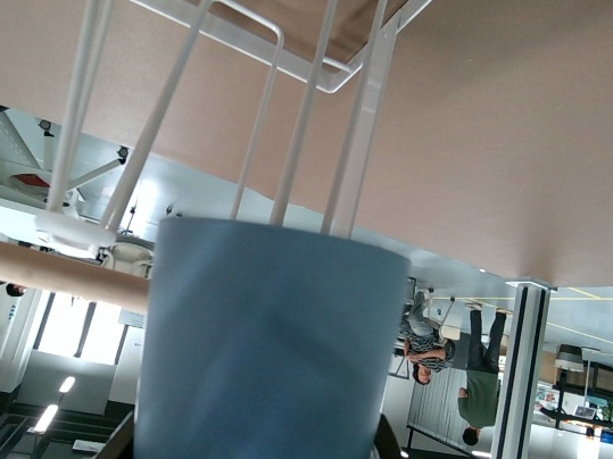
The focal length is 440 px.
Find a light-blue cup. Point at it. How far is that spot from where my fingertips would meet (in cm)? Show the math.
Where the fingertips would meet: at (259, 427), depth ≈ 16.4 cm
Light-blue cup: at (271, 369), depth ≈ 12.3 cm
Ahead = object depth - fingertip depth = 12.3 - 16.4 = -4.1 cm
Right of the fingertips ≈ 0.6 cm
Down from the fingertips ≈ -3.2 cm
Total distance = sqrt(ahead^2 + right^2 + down^2) = sqrt((-4.1)^2 + 0.6^2 + (-3.2)^2) = 5.2 cm
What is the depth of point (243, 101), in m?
0.34
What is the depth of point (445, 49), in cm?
23.4
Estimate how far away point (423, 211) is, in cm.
50.5
